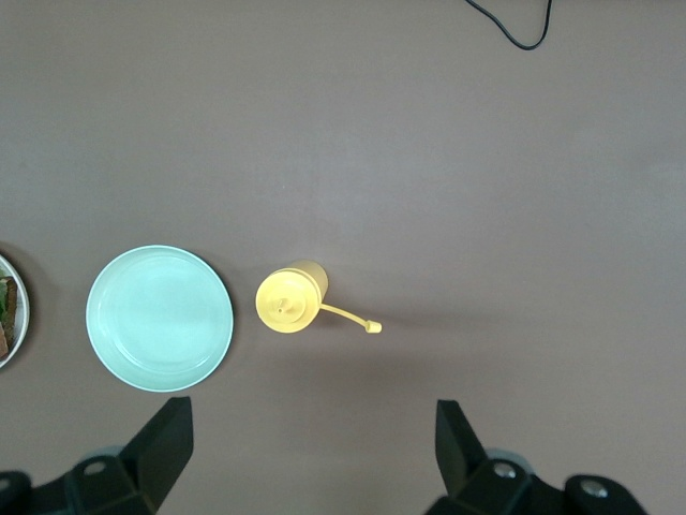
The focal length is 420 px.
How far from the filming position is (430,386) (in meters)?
0.575

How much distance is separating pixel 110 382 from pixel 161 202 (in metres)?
0.266

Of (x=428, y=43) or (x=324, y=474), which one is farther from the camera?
(x=324, y=474)

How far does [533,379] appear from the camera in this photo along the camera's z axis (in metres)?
0.572

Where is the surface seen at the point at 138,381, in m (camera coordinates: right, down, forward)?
(-0.281, 0.166, 0.560)

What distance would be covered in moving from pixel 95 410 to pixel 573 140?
2.499 feet

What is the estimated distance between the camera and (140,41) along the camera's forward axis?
0.552m

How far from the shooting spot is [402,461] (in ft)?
1.913

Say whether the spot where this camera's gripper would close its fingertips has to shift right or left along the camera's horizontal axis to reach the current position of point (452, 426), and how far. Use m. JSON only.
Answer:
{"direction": "right", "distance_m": 0.044}

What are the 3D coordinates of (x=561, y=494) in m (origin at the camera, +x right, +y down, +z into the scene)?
(0.053, 0.058, 0.102)

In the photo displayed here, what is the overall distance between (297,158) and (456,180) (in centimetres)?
21.5

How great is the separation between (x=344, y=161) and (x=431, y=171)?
0.384ft

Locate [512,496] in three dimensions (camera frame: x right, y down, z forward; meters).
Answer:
(0.039, 0.055, 0.095)

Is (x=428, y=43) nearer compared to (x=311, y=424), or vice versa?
(x=428, y=43)

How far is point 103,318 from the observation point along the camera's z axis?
0.559m

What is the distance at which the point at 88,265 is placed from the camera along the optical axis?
572mm

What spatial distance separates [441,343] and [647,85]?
44.0 cm

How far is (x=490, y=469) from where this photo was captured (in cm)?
10.5

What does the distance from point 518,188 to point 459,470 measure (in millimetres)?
506

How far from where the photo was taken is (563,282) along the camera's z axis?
56.3 centimetres

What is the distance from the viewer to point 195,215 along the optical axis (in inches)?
22.27

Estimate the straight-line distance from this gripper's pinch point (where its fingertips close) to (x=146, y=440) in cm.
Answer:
6.5

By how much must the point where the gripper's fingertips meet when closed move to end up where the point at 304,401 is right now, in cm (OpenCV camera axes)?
(-4.6, 14.0, 41.6)

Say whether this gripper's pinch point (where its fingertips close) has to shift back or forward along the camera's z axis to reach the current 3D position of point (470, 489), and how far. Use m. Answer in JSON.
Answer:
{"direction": "back", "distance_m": 0.065}

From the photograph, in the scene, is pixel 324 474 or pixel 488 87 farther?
pixel 324 474
